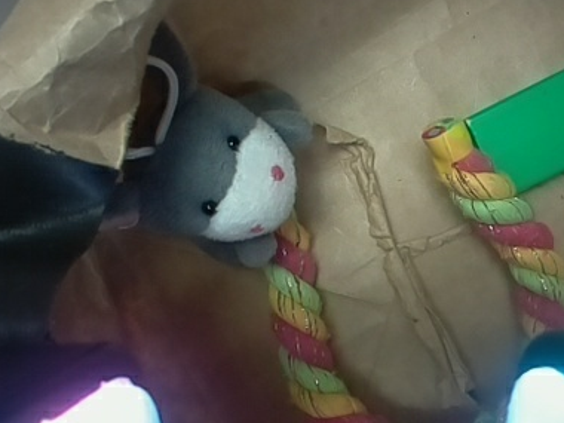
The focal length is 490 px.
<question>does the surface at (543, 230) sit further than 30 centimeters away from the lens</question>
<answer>no</answer>
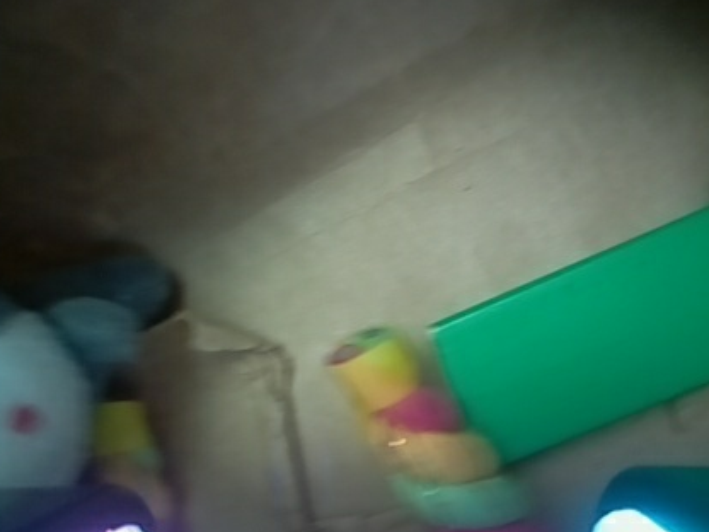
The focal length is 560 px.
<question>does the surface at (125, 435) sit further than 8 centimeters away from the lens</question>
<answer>yes</answer>
